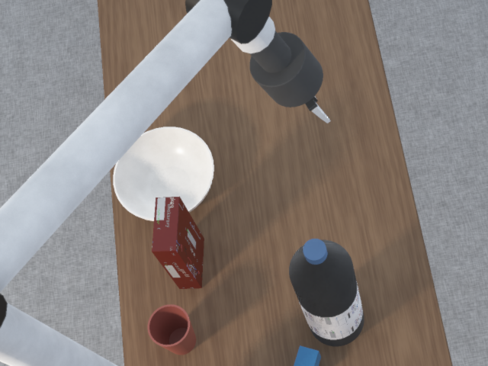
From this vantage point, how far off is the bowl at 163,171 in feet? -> 5.5
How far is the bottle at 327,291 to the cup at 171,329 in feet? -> 1.2
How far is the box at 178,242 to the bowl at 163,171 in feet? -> 0.9
